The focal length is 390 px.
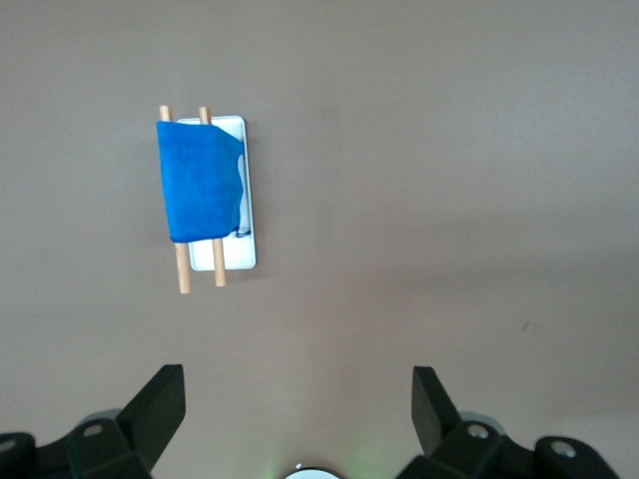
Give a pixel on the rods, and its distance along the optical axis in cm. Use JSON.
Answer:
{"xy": [184, 274], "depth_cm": 51.4}

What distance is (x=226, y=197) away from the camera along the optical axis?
20.80 inches

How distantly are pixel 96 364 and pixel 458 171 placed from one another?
27.41 inches

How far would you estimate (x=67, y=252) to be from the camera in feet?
2.10

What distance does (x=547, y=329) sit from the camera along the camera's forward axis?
2.128ft

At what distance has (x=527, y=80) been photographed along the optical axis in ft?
1.92

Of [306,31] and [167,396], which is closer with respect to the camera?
[167,396]

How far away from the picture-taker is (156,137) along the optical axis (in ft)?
2.00

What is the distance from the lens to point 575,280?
0.63 m

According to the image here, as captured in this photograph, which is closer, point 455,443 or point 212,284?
point 455,443

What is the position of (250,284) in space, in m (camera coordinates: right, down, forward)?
(-0.121, 0.068, 0.645)

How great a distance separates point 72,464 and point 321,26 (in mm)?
617

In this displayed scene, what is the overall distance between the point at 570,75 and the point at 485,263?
12.32 inches

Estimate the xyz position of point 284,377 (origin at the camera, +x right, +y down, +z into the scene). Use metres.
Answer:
(-0.067, 0.232, 0.671)

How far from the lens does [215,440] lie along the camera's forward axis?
69.3cm

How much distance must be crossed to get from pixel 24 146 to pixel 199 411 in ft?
1.73

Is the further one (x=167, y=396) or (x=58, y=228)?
(x=58, y=228)

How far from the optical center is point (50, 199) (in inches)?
24.68
